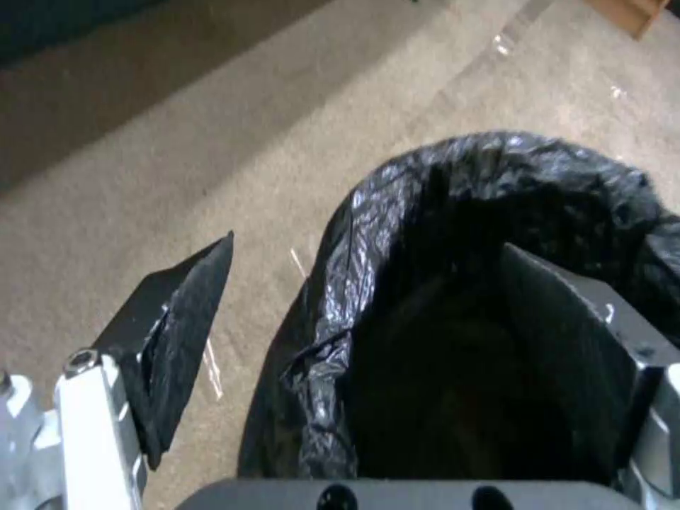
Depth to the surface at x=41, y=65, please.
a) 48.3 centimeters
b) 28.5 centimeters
a
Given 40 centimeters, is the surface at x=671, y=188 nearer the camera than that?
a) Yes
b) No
b
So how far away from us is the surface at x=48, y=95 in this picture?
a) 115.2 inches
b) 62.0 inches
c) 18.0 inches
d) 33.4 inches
c
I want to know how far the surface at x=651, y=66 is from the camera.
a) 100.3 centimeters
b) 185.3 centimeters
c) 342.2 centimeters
a
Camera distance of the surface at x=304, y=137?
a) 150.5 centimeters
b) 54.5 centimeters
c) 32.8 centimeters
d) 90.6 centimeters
b
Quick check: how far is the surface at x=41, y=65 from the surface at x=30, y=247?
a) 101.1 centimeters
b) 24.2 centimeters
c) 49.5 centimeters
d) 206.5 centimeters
b
